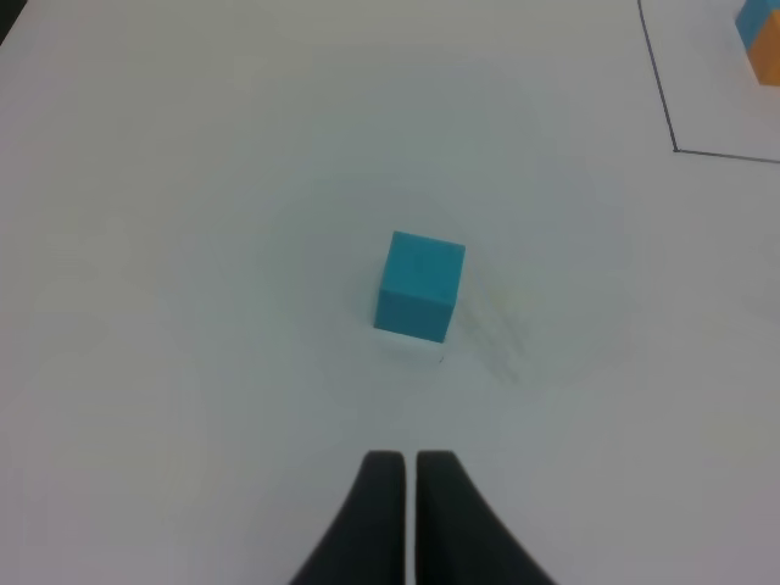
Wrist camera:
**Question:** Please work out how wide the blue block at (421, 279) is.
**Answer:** It measures about 0.039 m.

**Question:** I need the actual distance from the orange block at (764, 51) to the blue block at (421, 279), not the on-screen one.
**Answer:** Just about 0.379 m.

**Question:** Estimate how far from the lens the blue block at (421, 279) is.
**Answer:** Its depth is about 0.389 m.

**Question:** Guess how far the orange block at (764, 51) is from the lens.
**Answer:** It's roughly 0.580 m from the lens.

